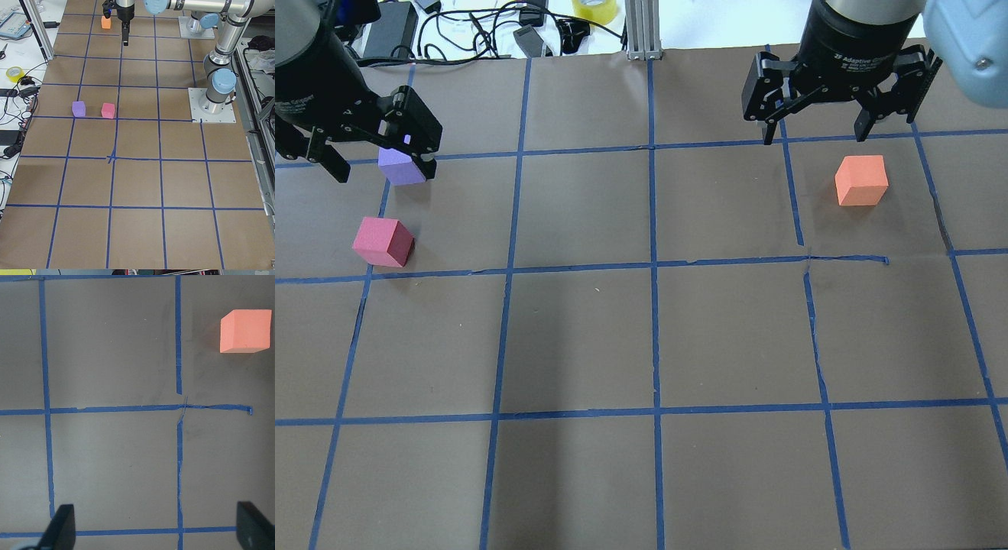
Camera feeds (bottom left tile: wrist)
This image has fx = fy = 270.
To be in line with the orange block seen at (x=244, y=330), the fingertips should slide 16.0 centimetres right.
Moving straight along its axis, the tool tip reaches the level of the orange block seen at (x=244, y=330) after 27.8 centimetres.
